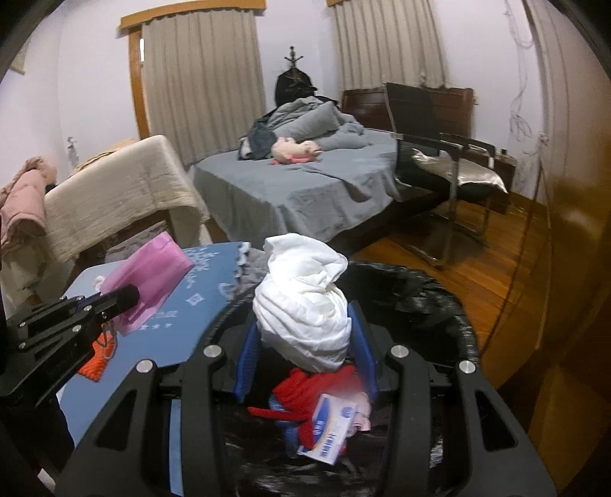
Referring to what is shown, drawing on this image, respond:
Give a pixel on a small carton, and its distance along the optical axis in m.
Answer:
[328,424], 0.260 m

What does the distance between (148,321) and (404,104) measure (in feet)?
4.66

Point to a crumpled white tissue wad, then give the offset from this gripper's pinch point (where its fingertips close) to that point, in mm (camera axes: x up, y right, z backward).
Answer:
[306,302], offset (14, -1, 27)

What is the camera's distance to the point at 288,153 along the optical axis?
1224 mm

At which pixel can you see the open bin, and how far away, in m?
(420, 290), 0.283 m

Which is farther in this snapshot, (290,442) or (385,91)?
(385,91)

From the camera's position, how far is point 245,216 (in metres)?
1.20

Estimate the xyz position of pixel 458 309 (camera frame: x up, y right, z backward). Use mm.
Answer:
(-73, 186, -238)

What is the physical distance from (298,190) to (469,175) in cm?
77.8

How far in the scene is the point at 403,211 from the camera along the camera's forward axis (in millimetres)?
1370

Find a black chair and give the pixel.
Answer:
(439,152)

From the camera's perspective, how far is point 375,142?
5.462 ft

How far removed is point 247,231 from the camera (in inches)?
49.81

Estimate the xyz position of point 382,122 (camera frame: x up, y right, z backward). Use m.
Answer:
(1.528, 0.898, -2.395)

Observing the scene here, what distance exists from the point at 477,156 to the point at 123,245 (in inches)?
127.54

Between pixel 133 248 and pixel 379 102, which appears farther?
pixel 379 102

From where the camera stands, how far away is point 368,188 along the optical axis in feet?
3.67

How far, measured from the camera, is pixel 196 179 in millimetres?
2076

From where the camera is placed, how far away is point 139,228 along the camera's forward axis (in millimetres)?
1985

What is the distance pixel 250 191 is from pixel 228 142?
6.366ft

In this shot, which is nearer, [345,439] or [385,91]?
[345,439]
